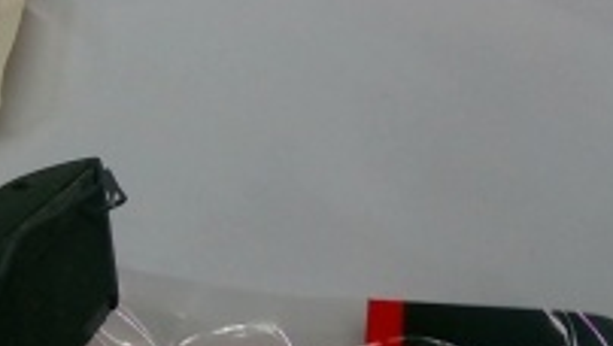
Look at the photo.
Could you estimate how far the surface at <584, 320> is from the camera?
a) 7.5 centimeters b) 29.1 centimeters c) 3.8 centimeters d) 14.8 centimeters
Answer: d
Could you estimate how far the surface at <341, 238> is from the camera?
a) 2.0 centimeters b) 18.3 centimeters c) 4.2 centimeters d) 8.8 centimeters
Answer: b
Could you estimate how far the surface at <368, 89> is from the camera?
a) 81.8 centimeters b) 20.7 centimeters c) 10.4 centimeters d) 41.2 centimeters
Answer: b
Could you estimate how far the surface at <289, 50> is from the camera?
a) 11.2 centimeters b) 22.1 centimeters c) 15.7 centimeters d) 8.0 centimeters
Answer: b
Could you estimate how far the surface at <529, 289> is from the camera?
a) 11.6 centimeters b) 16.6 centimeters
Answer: b
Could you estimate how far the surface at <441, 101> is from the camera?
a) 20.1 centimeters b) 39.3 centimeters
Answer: a
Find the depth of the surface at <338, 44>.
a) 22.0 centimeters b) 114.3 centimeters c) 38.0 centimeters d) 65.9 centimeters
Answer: a
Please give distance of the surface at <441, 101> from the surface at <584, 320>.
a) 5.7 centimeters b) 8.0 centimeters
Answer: b
